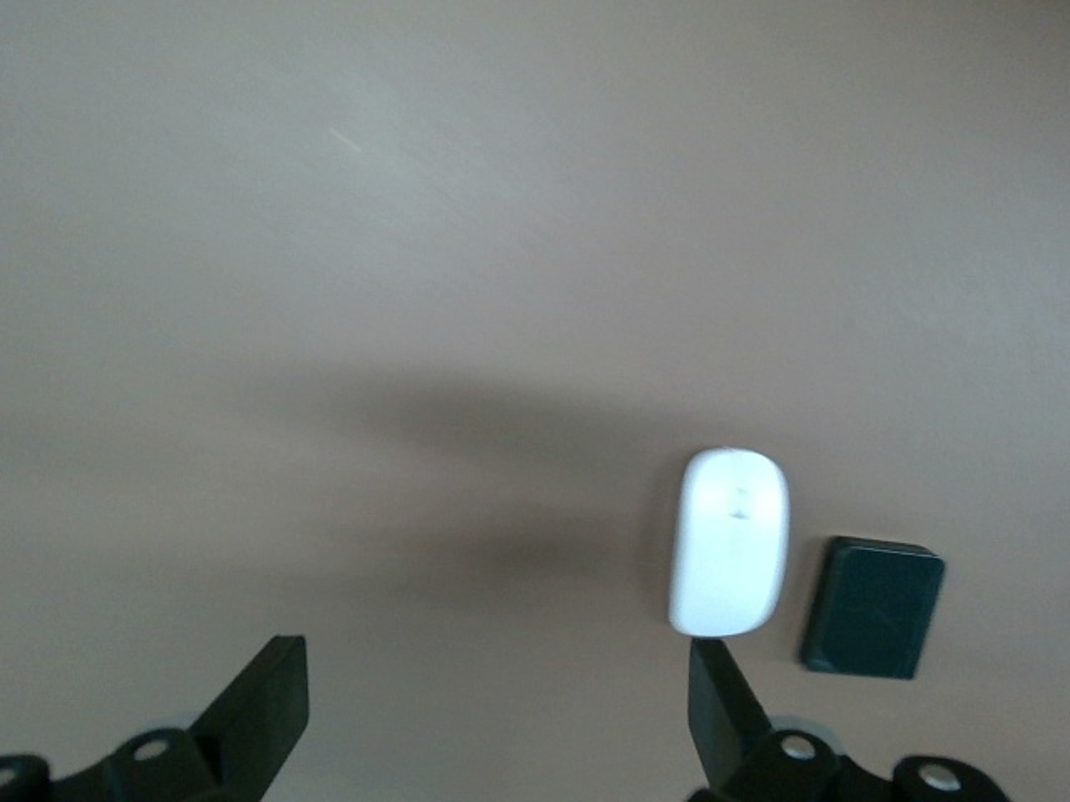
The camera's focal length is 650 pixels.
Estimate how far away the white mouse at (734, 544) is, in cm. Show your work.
True size ≈ 6.2 cm
Edges: (676, 539), (786, 549)
Apparent size = √((786 − 676)² + (549 − 539)²) = 110 px
Depth = focal length × true size / apparent size = 650 × 6.2 / 110 = 36.6 cm
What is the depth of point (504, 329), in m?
0.342
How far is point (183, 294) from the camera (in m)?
0.319
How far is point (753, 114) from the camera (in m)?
0.334
